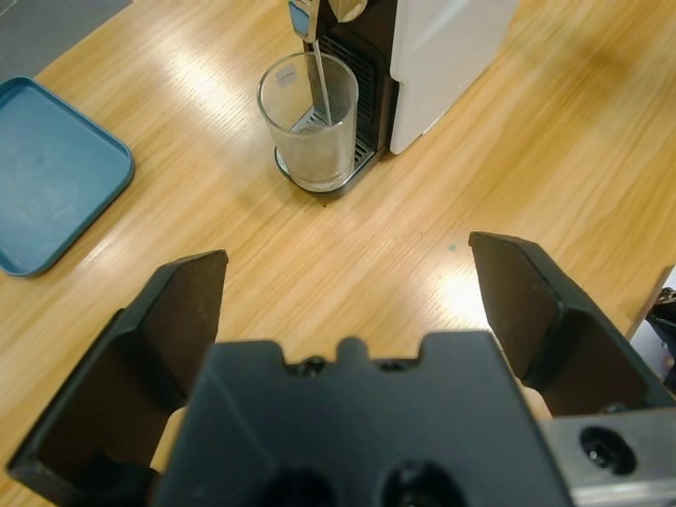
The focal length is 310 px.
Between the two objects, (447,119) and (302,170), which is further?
(447,119)

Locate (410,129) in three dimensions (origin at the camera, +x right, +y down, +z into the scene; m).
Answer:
(0.064, -0.140, 0.304)

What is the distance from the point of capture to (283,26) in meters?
0.385

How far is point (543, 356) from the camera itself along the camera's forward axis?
3.20 inches

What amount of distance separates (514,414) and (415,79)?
26.2 centimetres

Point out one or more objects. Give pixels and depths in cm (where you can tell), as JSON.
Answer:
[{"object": "glass", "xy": [311, 120]}, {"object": "tray", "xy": [47, 175], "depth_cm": 33.3}]

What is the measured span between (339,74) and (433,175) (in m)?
0.141

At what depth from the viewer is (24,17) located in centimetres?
146.8

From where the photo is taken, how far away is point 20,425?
269 mm

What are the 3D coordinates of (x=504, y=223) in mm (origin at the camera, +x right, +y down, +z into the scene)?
(159, -50, 312)

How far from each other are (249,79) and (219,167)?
0.119 m

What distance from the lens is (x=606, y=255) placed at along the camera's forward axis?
11.84 inches

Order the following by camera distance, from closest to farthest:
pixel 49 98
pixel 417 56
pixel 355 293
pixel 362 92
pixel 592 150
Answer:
pixel 417 56
pixel 362 92
pixel 355 293
pixel 592 150
pixel 49 98

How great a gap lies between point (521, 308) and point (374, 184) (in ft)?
0.848

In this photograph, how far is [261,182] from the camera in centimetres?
32.9

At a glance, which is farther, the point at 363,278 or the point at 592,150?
the point at 592,150

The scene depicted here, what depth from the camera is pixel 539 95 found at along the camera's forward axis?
1.149 ft

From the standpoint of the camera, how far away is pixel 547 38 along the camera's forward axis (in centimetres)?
37.2
